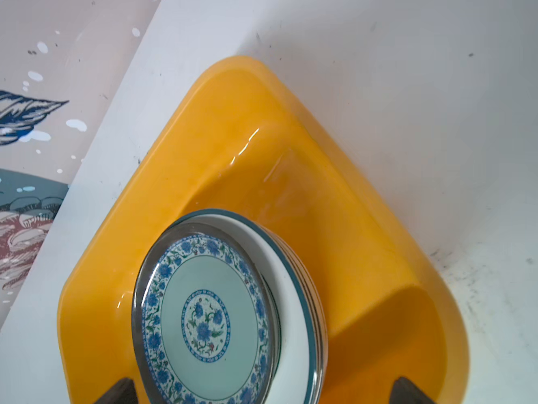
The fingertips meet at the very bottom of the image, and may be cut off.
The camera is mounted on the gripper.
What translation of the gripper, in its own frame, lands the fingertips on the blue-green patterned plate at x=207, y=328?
left: 47 millimetres, then down: 74 millimetres, then forward: 104 millimetres
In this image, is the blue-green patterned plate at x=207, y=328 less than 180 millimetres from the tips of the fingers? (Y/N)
Y
